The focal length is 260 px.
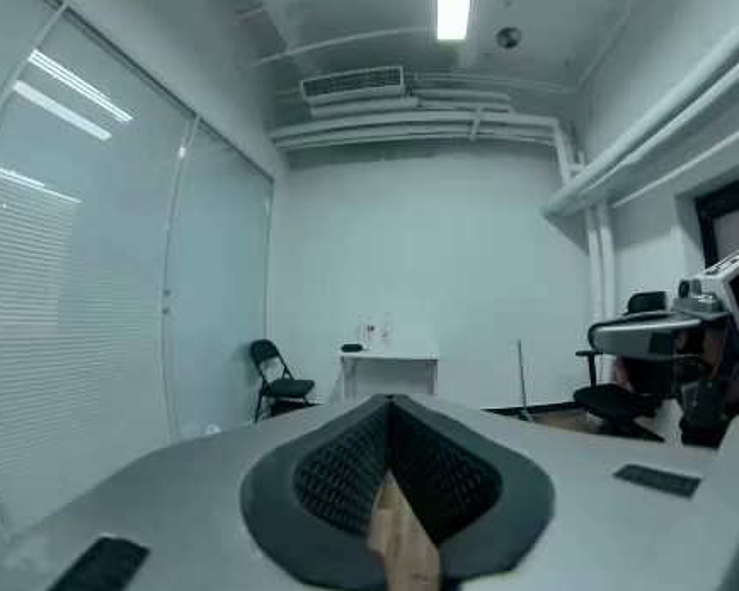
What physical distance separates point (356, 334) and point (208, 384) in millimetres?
1388

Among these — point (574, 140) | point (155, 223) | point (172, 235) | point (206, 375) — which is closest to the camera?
point (155, 223)

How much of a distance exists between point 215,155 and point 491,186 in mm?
2616

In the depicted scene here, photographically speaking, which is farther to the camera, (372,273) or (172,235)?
(372,273)

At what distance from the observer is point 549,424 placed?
198.8cm

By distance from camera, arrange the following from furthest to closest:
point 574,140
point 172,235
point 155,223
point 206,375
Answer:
point 574,140
point 206,375
point 172,235
point 155,223

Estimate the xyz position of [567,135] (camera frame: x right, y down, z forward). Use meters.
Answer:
(2.131, -1.692, 1.985)

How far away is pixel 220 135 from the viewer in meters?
1.660

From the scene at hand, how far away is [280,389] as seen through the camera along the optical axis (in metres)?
2.201

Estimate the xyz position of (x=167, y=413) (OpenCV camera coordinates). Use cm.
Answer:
(-127.3, 76.4, 134.8)

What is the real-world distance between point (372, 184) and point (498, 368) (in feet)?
7.617

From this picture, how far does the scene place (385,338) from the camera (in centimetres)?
251.1

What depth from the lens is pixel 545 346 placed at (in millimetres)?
2275

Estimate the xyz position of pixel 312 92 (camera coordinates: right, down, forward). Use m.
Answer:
(-0.540, -1.801, 1.873)

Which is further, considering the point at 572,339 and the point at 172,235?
the point at 572,339

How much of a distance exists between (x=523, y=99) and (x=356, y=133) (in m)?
1.936

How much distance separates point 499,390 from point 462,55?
3.234m

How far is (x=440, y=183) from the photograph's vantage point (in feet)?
8.140

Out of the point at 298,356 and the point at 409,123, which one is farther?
the point at 298,356

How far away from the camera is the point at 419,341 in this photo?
2.477 metres

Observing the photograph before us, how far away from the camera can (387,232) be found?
2.552 m

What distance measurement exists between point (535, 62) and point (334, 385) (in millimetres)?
3929

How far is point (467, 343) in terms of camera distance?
7.893 feet
